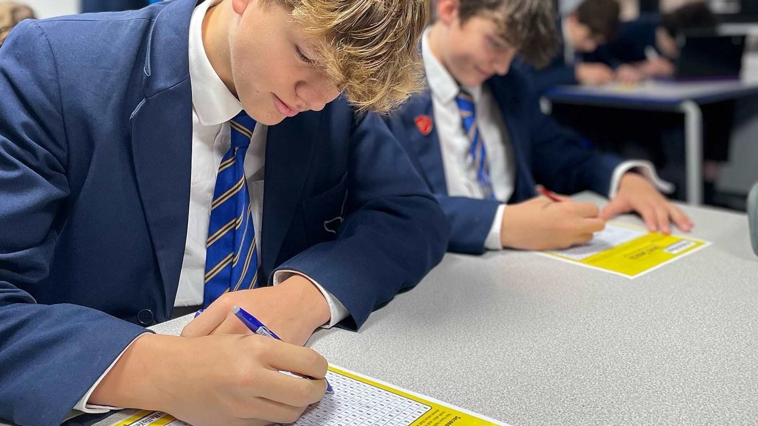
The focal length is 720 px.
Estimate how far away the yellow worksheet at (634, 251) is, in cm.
129.6
